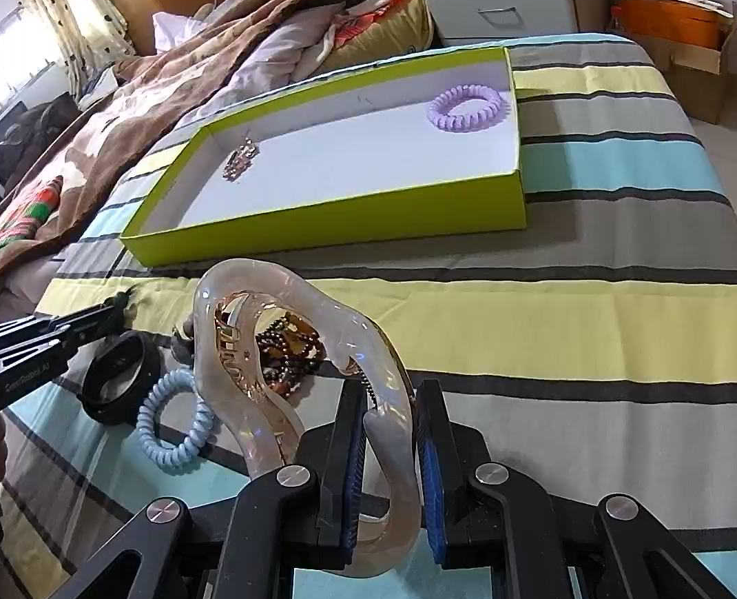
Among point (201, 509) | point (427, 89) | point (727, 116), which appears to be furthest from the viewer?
point (727, 116)

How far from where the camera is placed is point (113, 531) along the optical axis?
0.165 meters

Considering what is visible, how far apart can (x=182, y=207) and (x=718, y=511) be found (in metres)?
0.384

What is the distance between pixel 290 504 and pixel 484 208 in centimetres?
15.0

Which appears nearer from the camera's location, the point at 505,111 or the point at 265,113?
the point at 505,111

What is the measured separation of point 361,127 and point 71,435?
298 mm

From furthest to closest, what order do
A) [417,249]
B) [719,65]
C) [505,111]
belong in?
[719,65] → [505,111] → [417,249]

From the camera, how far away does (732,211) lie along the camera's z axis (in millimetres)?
143

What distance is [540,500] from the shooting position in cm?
6.6

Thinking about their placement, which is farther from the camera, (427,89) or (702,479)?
(427,89)

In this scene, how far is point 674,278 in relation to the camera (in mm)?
140

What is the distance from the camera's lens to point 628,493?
10.6 cm

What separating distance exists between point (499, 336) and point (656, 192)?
111mm

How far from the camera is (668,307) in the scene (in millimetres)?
134

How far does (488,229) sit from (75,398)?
28.5 centimetres

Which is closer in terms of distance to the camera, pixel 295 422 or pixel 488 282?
pixel 295 422

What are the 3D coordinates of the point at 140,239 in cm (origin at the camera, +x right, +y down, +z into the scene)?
(-15.9, -4.0, 26.2)

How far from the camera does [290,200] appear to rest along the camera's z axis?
26.9 centimetres

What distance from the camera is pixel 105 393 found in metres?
0.229

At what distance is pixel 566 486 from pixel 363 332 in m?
0.083

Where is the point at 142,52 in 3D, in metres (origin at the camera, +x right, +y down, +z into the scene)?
(-1.467, -1.556, 2.096)

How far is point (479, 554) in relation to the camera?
0.063 metres

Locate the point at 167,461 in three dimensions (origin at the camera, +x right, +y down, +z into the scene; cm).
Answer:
(-9.6, 7.7, 17.5)
